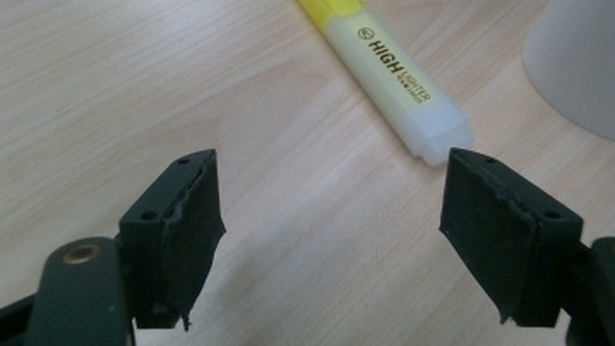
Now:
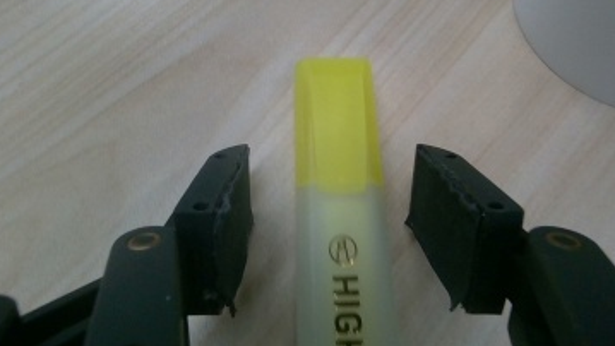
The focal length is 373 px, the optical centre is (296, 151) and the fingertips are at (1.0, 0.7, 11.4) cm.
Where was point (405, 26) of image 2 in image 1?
[438, 64]
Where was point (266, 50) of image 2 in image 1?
[332, 70]
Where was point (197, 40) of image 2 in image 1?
[282, 58]
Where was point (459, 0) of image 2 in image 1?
[481, 51]
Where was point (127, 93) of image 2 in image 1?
[229, 87]
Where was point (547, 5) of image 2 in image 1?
[547, 57]
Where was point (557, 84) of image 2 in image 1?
[555, 116]
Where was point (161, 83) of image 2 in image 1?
[254, 83]
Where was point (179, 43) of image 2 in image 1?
[268, 59]
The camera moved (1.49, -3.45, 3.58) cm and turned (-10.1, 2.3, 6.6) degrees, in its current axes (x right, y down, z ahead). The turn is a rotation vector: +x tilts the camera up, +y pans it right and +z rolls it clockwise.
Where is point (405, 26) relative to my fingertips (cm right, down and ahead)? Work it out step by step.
Same point in image 1: (438, 64)
Lens distortion: small
Corrected for the turn = (438, 64) rotated by (10.1, -2.3, -6.6) degrees = (414, -23)
Parallax in y = -23 - 26 = -49 px
Pixels from centre = -23 - 151 = -174 px
Depth = (focal length * move down - pixels from centre * move ahead) / parallax = (373 * (-3.45) - (-174) * 3.58) / (-49) = (-1286.85 - (-622.92)) / (-49) = -663.93 / (-49) = 13.5 cm
Right of the camera = (x - centre x) * depth / focal length = (405 - 296) * 13.5 / 373 = 3.9 cm
Down from the camera = (y - centre y) * depth / focal length = (26 - 151) * 13.5 / 373 = -4.5 cm
Offset = (right, down, depth) - fingertips = (3.9, -4.5, 13.5) - (1.0, 0.7, 11.4) = (2.9, -5.2, 2.1) cm
Would the fingertips close on that exact spot? no
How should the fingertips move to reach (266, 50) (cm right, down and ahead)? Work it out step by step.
Same point in image 1: (332, 70)
Lens distortion: small
Corrected for the turn = (332, 70) rotated by (10.1, -2.3, -6.6) degrees = (305, -5)
Parallax in y = -5 - 50 = -55 px
Pixels from centre = -5 - 151 = -156 px
Depth = (focal length * move down - pixels from centre * move ahead) / parallax = (373 * (-3.45) - (-156) * 3.58) / (-55) = (-1286.85 - (-558.48)) / (-55) = -728.37 / (-55) = 13.2 cm
Right of the camera = (x - centre x) * depth / focal length = (266 - 296) * 13.2 / 373 = -1.1 cm
Down from the camera = (y - centre y) * depth / focal length = (50 - 151) * 13.2 / 373 = -3.6 cm
Offset = (right, down, depth) - fingertips = (-1.1, -3.6, 13.2) - (1.0, 0.7, 11.4) = (-2.1, -4.3, 1.8) cm
Would the fingertips close on that exact spot? no
